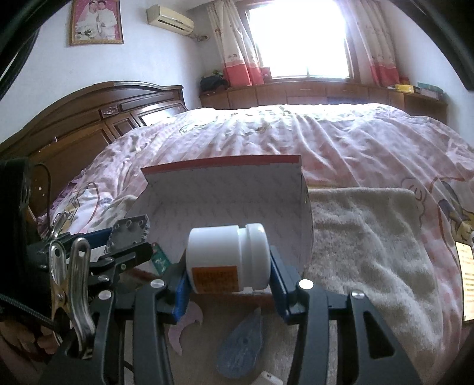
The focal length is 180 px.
I'm about to grab the white bottle. How wide is it?
=> Close to 4.3 cm.
How far from the camera would you say the white bottle is?
=> I'd say 8.7 cm.
